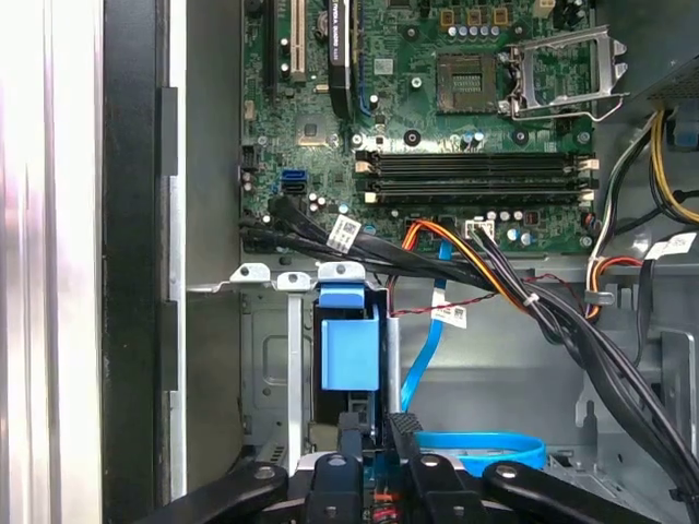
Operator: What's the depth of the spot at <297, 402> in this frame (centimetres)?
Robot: 16.7cm
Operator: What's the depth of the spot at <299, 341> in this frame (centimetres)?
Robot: 16.7cm
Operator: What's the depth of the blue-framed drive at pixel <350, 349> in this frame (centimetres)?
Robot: 16.2cm
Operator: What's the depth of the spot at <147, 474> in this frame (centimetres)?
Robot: 14.8cm
